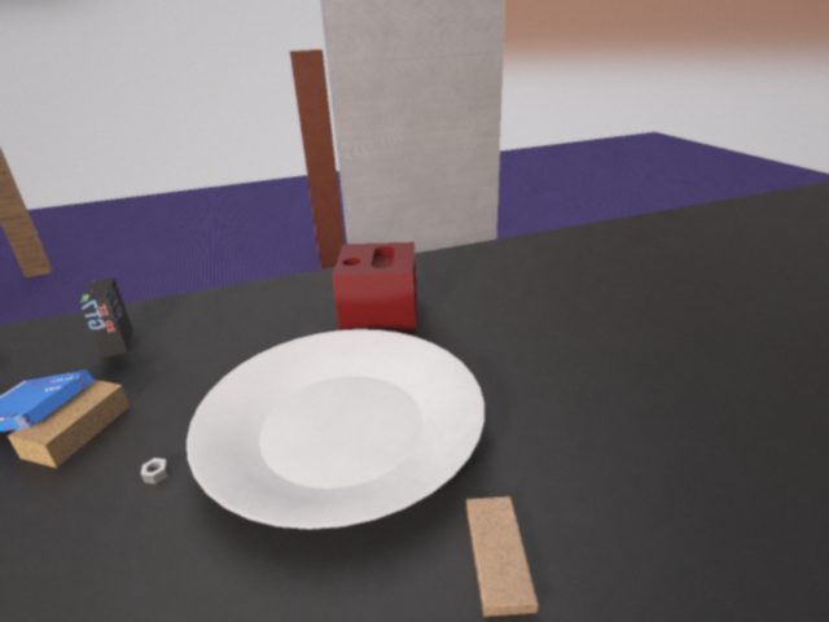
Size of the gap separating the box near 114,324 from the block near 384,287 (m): 0.22
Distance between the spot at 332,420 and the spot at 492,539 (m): 0.17
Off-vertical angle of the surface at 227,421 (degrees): 64
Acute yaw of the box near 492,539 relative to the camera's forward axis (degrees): 1
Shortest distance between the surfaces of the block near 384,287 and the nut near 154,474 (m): 0.21
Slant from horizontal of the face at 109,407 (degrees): 90
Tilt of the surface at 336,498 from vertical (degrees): 69
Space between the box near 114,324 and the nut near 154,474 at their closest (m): 0.19
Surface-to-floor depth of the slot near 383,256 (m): 0.01
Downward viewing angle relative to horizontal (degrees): 29
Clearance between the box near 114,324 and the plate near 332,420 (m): 0.15
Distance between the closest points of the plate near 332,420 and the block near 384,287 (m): 0.03
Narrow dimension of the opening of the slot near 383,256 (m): 0.02
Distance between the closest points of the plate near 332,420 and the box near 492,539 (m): 0.02
